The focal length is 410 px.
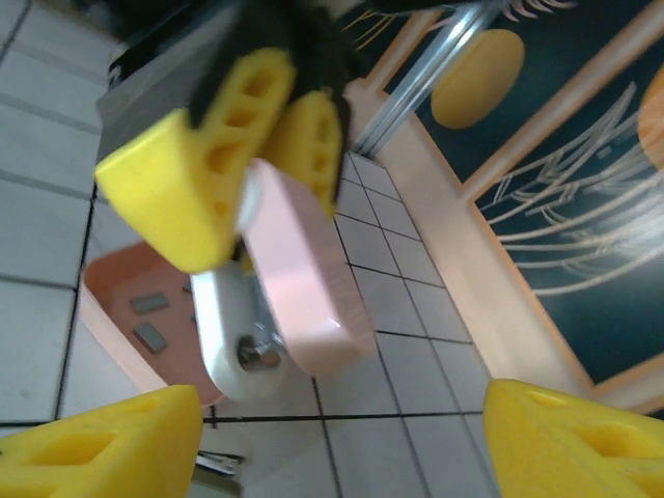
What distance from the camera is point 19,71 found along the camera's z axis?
41.2 cm

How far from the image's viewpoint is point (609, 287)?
1.563 ft

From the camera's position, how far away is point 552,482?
0.07 metres

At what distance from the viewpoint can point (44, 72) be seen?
1.416ft

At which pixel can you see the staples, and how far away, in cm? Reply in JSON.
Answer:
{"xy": [150, 337], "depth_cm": 30.9}

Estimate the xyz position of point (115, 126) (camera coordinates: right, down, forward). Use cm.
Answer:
(-5.8, -3.4, 11.0)

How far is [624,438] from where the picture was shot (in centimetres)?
6.8

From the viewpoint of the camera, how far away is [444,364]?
51.8 centimetres

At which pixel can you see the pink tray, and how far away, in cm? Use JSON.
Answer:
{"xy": [104, 337], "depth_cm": 27.6}

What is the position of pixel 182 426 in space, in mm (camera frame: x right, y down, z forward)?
(-31, 36, 84)

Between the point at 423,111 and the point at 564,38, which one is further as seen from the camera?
the point at 423,111

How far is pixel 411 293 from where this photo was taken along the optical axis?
58.3 cm

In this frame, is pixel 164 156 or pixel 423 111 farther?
pixel 423 111

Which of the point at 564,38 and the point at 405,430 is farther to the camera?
the point at 564,38

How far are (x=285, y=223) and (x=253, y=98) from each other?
3.6 centimetres

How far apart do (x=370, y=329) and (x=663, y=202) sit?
506 mm

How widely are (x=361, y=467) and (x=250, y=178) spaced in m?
0.32

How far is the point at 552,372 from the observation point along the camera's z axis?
50.4 cm

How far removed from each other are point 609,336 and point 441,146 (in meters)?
0.41
